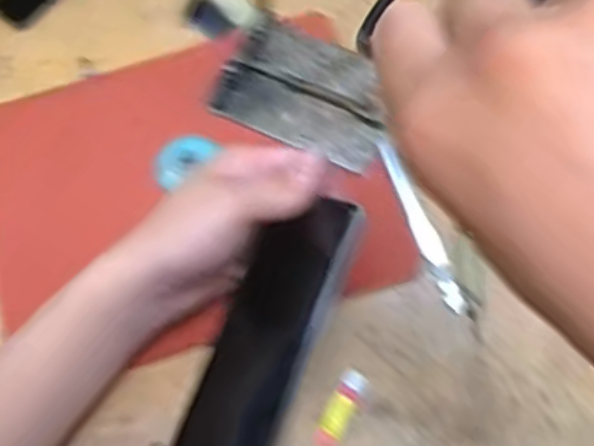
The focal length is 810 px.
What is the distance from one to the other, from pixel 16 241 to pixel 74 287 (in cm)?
20.3

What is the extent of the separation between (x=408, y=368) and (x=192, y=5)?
29.6 cm

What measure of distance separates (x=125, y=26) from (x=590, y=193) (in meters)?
0.469

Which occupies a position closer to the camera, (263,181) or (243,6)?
(263,181)

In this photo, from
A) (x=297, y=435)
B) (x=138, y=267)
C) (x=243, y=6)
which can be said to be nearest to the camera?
(x=138, y=267)

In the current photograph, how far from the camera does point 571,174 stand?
0.161 meters

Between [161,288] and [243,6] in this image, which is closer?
[161,288]

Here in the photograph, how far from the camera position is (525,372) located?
46.6 cm

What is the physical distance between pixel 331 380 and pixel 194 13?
0.276 meters

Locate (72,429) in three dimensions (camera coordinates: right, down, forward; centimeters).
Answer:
(-12.7, 11.6, 46.9)

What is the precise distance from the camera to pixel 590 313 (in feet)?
0.567

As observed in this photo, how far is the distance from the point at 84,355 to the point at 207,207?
0.101 meters

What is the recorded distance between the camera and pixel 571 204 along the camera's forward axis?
163mm

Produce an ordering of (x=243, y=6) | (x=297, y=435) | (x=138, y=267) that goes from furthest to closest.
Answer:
(x=243, y=6), (x=297, y=435), (x=138, y=267)

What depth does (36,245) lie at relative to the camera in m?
0.617

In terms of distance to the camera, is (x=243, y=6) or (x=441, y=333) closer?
(x=441, y=333)

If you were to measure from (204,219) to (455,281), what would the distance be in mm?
162

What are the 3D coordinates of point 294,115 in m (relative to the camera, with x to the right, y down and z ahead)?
(-0.002, -0.071, 0.532)

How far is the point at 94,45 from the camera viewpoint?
570 millimetres

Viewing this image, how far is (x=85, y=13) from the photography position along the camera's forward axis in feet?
1.912

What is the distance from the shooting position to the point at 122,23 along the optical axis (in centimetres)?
57.4

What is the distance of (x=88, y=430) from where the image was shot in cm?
48.0

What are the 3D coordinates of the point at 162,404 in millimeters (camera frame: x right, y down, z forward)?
(-78, 105, 481)
